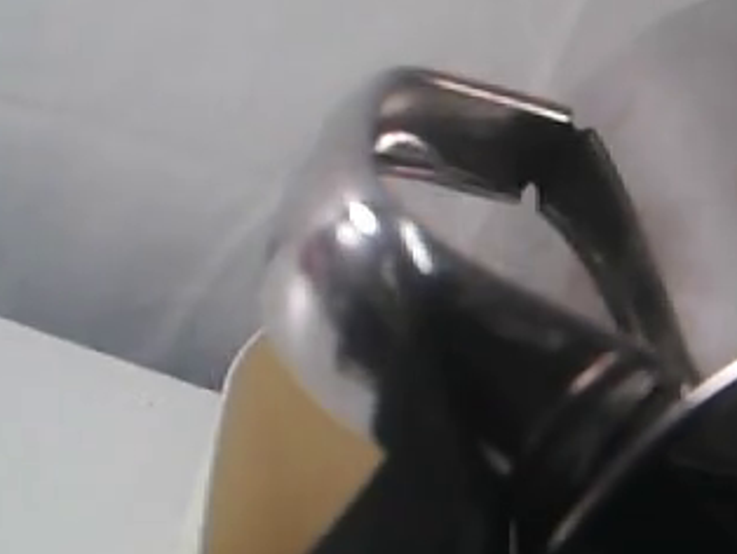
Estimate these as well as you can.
**Out of point (x=219, y=388) and point (x=167, y=102), which one is the farther away?
A) point (x=219, y=388) B) point (x=167, y=102)**
A)

**How far does point (x=66, y=266) lie from the point of view of this shot?
A) 503.6cm B) 59.7cm C) 121.5cm D) 247.4cm**
B)

**What's the range from the camera to point (x=498, y=50)?
A) 201.1cm B) 98.3cm C) 48.0cm**
C)

**What's the distance to point (x=273, y=146) from the camera position?
A) 53.3cm B) 88.8cm**
A)

